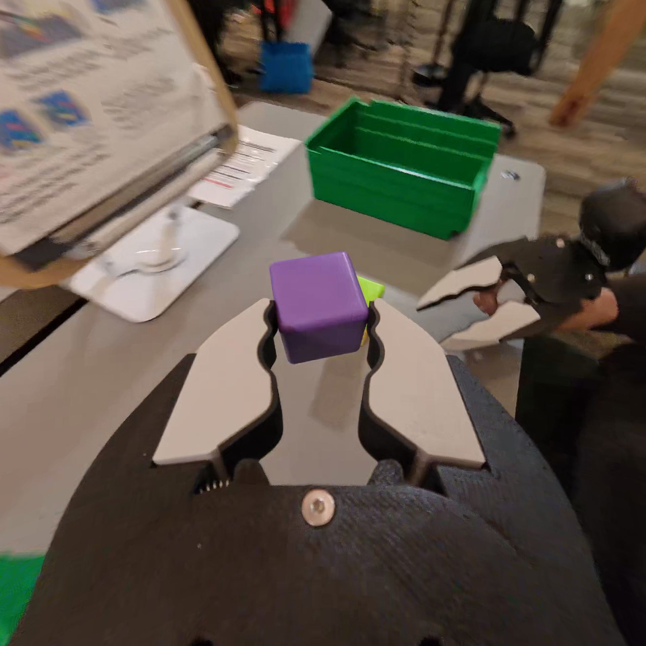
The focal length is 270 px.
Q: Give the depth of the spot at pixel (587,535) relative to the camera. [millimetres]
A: 252 mm
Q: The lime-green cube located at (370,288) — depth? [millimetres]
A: 305 mm
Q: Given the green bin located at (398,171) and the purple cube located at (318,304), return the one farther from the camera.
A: the green bin
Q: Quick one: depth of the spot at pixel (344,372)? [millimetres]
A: 342 mm
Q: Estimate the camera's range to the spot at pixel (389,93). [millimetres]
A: 2500 mm
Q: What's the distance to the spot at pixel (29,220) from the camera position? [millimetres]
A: 228 mm
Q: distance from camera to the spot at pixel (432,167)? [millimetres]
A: 559 mm
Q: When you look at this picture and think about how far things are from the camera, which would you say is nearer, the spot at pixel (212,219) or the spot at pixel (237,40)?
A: the spot at pixel (212,219)
